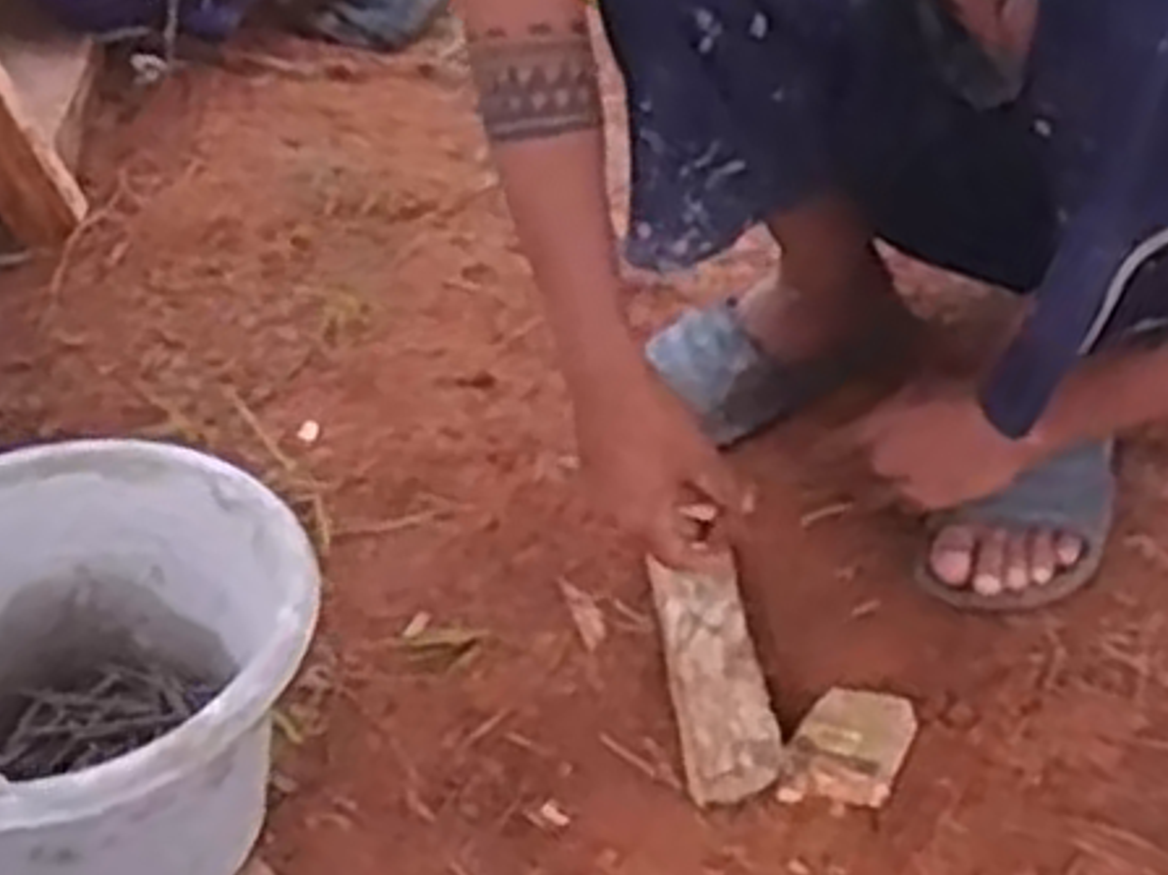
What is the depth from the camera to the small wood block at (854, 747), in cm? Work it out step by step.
Opposite edges: (787, 747), (911, 747)
Real size parallel to the image plane ~ 7.6 cm
Size in pixels = 911 - 787 = 124 px
Focal length ~ 1720 px
Depth = focal length * real size / size in pixels = 1720 * 7.6 / 124 = 105.4 cm
